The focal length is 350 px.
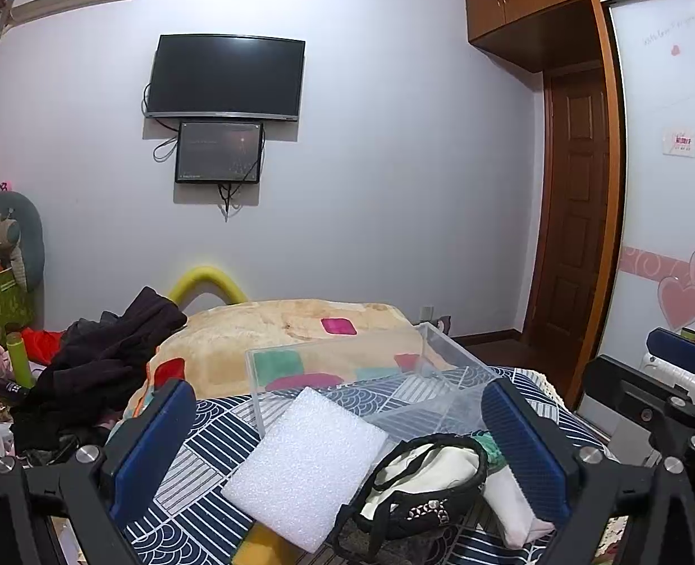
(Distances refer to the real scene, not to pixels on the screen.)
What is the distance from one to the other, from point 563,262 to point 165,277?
2.368 meters

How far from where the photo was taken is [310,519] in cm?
19.2

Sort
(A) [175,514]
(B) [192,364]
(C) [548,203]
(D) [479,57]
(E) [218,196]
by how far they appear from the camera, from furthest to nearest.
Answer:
(C) [548,203]
(D) [479,57]
(E) [218,196]
(B) [192,364]
(A) [175,514]

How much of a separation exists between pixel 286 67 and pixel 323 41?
0.290 m

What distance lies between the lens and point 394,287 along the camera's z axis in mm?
1971

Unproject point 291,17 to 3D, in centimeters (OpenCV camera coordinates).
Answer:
(-28.1, -137.8, 138.7)

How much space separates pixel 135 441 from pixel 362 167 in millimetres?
1785

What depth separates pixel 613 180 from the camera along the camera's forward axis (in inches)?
40.61

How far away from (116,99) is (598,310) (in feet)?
7.755

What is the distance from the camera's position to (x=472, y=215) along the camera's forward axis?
204.3 centimetres

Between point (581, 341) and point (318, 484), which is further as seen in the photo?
point (581, 341)

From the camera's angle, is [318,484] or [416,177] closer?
[318,484]

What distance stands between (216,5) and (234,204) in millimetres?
1096

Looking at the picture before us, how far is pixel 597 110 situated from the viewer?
155.2 centimetres

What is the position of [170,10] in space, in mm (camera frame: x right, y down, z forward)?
(-886, -1382, 1162)

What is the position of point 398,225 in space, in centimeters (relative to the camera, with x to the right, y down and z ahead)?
(28.5, -31.6, 188.6)

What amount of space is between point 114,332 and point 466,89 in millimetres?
2192

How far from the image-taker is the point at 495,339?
7.778ft

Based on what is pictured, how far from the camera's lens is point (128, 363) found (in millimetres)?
698

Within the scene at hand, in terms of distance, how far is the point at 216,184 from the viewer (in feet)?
4.942

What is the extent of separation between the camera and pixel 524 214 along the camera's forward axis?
7.231 ft

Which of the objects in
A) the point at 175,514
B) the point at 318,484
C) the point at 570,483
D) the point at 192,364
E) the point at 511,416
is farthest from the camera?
the point at 192,364

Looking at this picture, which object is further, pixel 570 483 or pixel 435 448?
pixel 435 448
